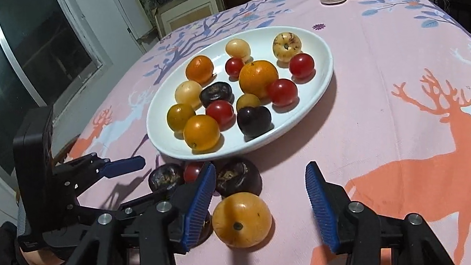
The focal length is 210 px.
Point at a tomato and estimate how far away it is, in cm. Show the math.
Location: (281, 90)
Endpoints: (270, 98), (296, 85)
Apparent size = sqrt((296 - 270)^2 + (98 - 85)^2) = 29 px
Actual size: about 3.0 cm
Depth = focal length * actual size / apparent size = 210 * 3.0 / 29 = 21.7 cm
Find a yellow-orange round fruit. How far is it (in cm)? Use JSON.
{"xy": [241, 218], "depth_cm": 12.9}
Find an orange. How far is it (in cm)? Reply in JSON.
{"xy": [257, 75], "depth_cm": 23.0}
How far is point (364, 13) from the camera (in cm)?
34.9
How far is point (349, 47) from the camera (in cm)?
28.3
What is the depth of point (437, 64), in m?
0.191
